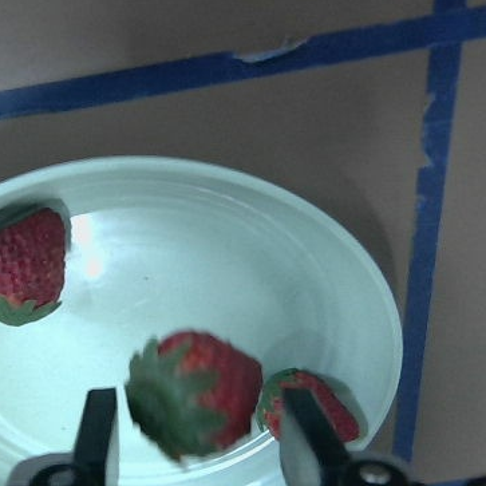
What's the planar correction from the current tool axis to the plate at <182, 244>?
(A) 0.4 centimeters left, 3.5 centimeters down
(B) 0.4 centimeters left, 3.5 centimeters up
(B) 0.4 centimeters left, 3.5 centimeters up
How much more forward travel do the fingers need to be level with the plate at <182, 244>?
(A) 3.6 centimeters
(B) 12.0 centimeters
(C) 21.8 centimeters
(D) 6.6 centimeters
(D) 6.6 centimeters
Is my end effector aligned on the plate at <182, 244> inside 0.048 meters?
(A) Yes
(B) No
(A) Yes
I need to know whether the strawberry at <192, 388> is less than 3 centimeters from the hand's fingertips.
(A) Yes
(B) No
(A) Yes
